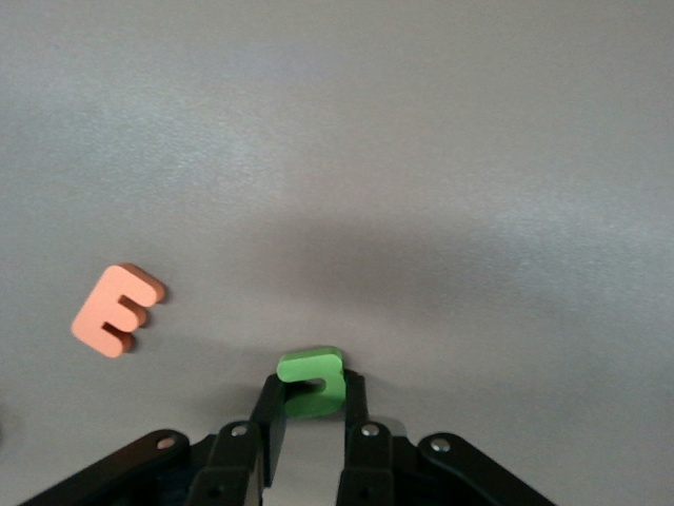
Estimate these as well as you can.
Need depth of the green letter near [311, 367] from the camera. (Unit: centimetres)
15.0 cm
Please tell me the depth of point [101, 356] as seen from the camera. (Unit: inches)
6.1 in
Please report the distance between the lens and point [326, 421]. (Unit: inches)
6.4 in
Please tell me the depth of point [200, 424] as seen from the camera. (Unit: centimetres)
16.0 cm
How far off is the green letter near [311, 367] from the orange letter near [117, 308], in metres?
0.073 m
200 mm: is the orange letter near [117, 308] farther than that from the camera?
no
